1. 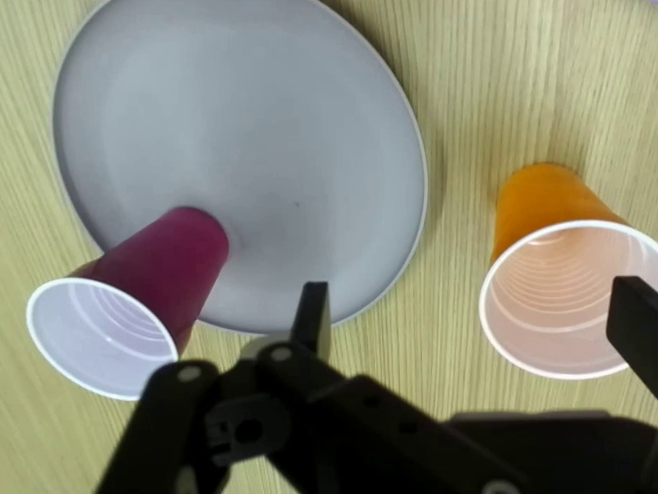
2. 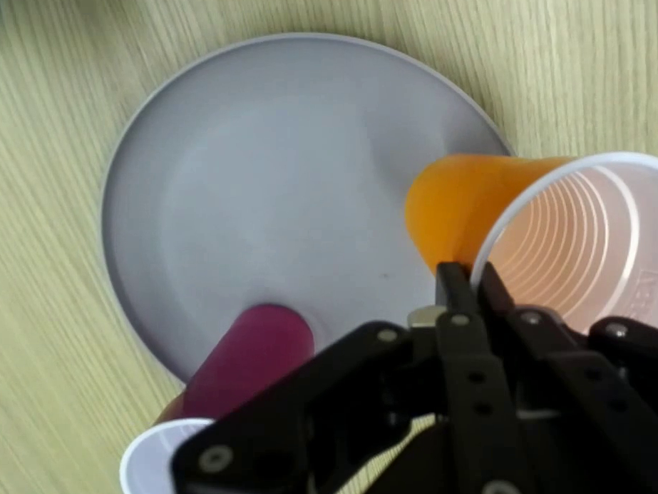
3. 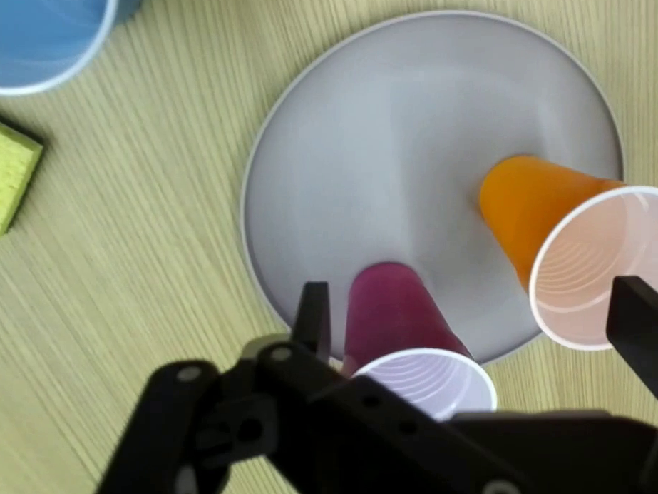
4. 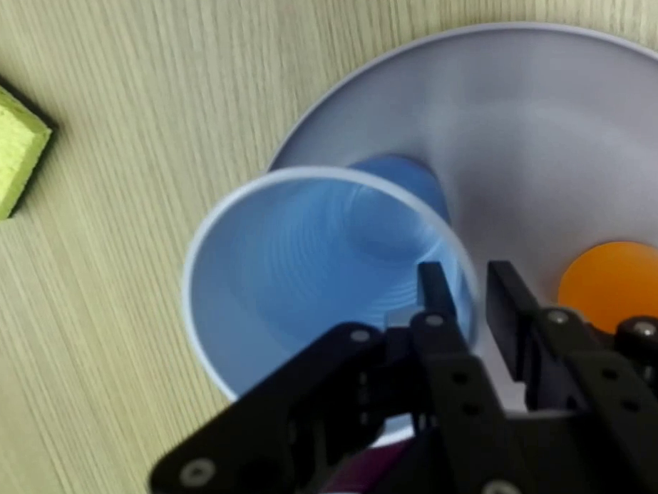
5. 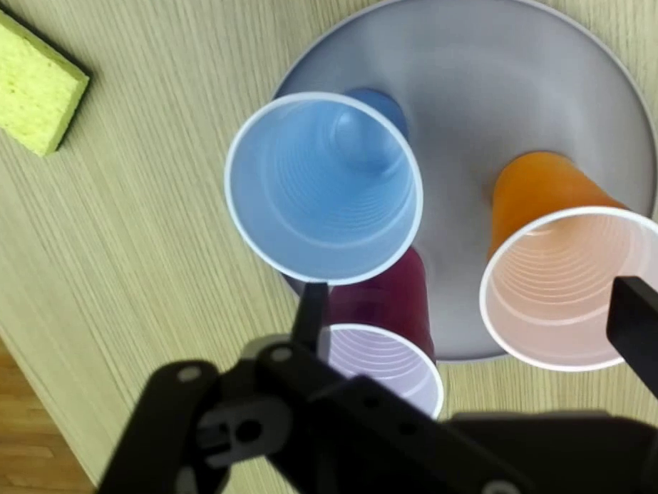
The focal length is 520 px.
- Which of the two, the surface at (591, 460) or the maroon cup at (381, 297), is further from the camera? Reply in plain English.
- The maroon cup at (381, 297), by depth.
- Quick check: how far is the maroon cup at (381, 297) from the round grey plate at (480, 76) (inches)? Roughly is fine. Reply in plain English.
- Best guess: 6 inches.
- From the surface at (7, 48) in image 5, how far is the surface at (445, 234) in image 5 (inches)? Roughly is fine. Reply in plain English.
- They're about 12 inches apart.
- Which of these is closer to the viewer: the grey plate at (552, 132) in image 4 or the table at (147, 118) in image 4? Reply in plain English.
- The grey plate, by the look of it.
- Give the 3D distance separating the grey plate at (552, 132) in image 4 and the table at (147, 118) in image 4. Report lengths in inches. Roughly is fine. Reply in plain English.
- They're about 8 inches apart.
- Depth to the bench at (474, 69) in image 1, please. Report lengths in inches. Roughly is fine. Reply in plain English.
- 12 inches or so.
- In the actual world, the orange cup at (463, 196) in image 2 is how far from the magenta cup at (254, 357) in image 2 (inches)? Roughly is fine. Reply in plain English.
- Looks like 7 inches.
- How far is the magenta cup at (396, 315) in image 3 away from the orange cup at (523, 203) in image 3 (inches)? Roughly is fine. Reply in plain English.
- About 4 inches.
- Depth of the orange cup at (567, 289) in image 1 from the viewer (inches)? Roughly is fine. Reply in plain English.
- 12 inches from the camera.
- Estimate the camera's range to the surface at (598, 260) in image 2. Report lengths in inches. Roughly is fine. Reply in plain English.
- 8 inches, roughly.
